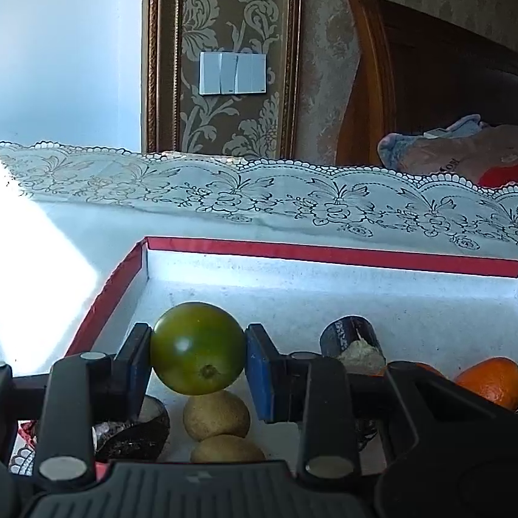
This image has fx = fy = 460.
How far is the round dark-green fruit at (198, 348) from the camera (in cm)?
15.0
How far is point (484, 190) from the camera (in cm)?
55.3
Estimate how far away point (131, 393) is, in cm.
10.5
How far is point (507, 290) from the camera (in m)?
0.307
